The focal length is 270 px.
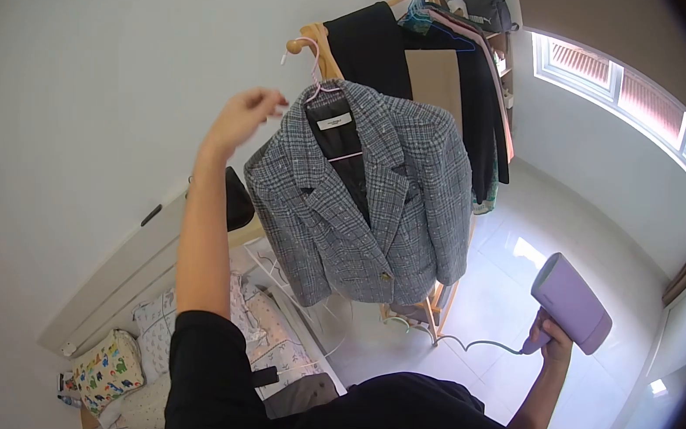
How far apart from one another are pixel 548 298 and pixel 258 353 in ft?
3.640

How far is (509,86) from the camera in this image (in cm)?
146.3

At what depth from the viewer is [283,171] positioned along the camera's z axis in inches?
18.11

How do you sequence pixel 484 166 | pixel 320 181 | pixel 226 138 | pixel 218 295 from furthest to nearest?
pixel 484 166, pixel 320 181, pixel 226 138, pixel 218 295

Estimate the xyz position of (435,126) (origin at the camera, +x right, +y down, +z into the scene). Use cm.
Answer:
(15.2, -14.1, 40.0)

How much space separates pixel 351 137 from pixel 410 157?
0.354 feet

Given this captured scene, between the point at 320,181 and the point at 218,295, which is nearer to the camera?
the point at 218,295

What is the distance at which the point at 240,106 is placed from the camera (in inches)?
14.52

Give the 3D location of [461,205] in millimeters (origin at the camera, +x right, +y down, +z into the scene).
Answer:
(262, -19, 553)

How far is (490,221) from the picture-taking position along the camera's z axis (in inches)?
74.16

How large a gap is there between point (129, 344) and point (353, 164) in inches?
58.26

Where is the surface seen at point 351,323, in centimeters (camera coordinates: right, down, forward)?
(6.2, 67.0, 156.4)

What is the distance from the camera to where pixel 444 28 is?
0.660 metres

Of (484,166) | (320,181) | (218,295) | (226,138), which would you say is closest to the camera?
(218,295)

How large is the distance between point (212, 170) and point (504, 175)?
43.07 inches

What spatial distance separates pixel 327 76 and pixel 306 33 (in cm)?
7.6

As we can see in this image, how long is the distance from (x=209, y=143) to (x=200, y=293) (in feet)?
0.710

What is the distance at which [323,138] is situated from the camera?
17.17 inches

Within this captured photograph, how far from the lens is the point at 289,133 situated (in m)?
0.406

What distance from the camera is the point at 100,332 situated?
2.956 feet

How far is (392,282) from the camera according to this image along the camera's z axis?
74.2cm
